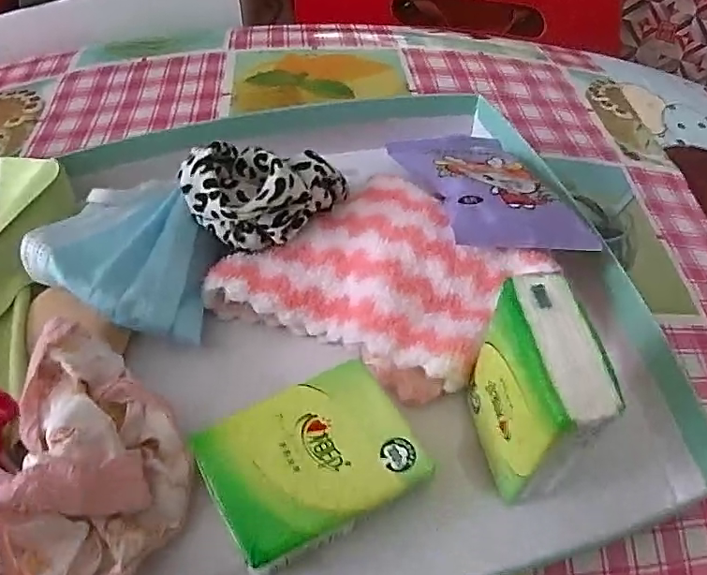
the surface at (51, 23) distance from lens	43.5 centimeters
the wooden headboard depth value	not in the image
direct distance the surface at (187, 323)–the purple cartoon packet located at (508, 196)	13.2 centimeters
shallow teal-rimmed tray visible	Y
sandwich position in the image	sandwich not visible
closer: the surface at (488, 302) or the surface at (13, 559)	the surface at (13, 559)
